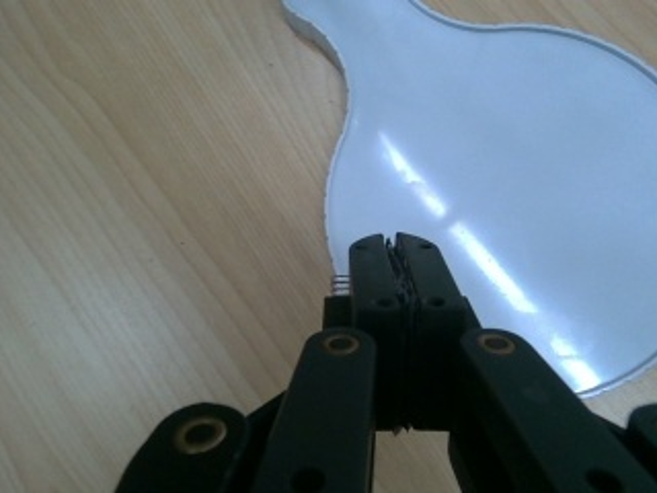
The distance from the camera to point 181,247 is 22.9 cm.
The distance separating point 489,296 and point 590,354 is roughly 4.6 cm.
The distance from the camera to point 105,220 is 23.8 cm.
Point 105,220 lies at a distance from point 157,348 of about 7.2 cm.
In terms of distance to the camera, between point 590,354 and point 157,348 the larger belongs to point 157,348.
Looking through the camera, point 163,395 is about 22.2 cm away.
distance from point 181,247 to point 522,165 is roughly 16.8 cm
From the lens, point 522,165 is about 19.4 cm away.
